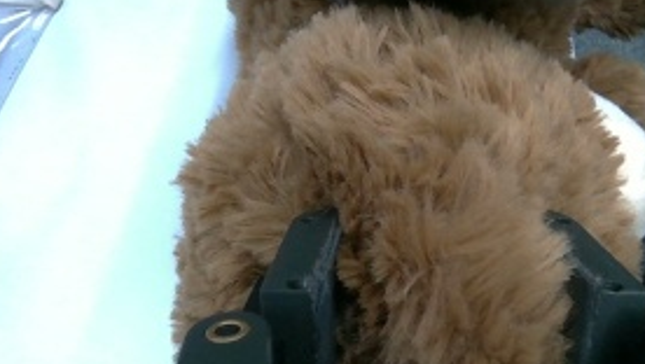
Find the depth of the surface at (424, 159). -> 88 mm.
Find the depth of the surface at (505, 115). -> 93 mm.
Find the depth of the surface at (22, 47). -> 295 mm.
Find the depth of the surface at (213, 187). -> 107 mm.
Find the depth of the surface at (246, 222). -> 99 mm.
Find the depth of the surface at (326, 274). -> 76 mm.
